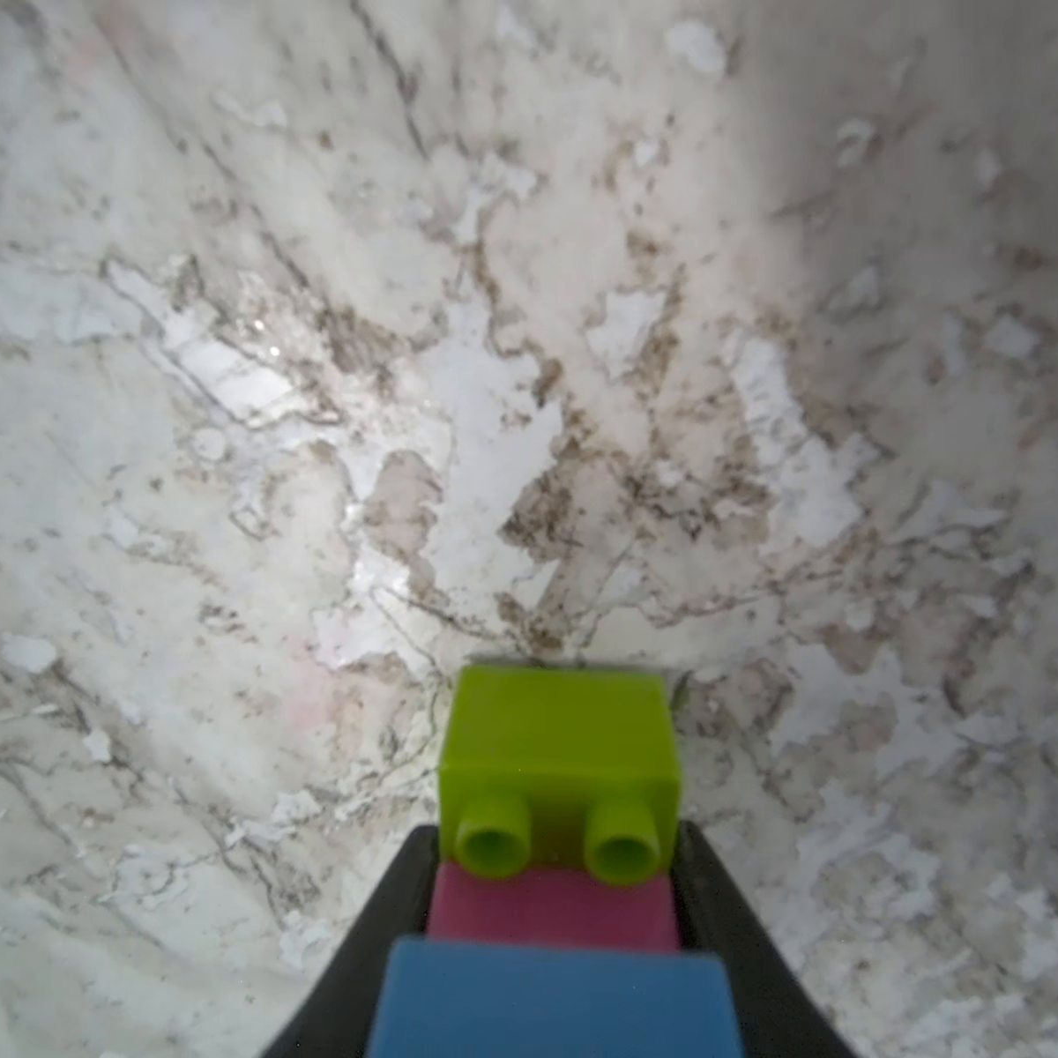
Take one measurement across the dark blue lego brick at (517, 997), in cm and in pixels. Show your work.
Actual span ~ 3.4 cm
Endpoints: (380, 997), (731, 997)
Span in pixels = 731 - 380 = 351 px
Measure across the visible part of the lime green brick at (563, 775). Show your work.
Actual span ~ 3.2 cm
Endpoints: (438, 769), (680, 781)
Span in pixels = sqrt((680 - 438)**2 + (781 - 769)**2) = 242 px
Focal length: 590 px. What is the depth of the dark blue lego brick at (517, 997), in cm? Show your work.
Distance from the camera = focal length * actual span / span in pixels = 590 * 3.4 / 351 = 5.7 cm
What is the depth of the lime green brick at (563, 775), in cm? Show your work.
Distance from the camera = focal length * actual span / span in pixels = 590 * 3.2 / 242 = 7.8 cm
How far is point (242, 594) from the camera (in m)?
0.092
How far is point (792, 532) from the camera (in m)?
0.086
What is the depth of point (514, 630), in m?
0.092
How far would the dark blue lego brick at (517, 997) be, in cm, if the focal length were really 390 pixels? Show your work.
Distance from the camera = focal length * actual span / span in pixels = 390 * 3.4 / 351 = 3.8 cm
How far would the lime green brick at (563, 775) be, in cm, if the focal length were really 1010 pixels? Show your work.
Distance from the camera = focal length * actual span / span in pixels = 1010 * 3.2 / 242 = 13.4 cm
